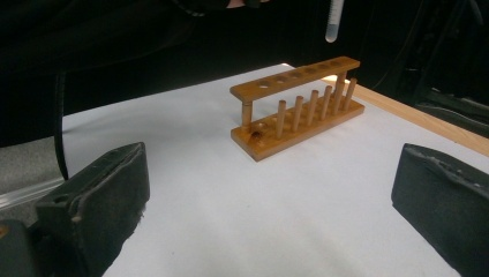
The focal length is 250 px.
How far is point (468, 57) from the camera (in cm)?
165.7
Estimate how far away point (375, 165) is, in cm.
33.7
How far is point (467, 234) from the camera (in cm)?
6.4
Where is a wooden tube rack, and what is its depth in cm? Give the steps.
Pixel: (269, 135)
Edge pixels: (287, 72), (306, 138)
Span in pixels = √((306 - 287)² + (138 - 72)²) = 69 px
True span ≈ 10.3 cm
Distance = focal length × true span / span in pixels = 250 × 10.3 / 69 = 37.3 cm
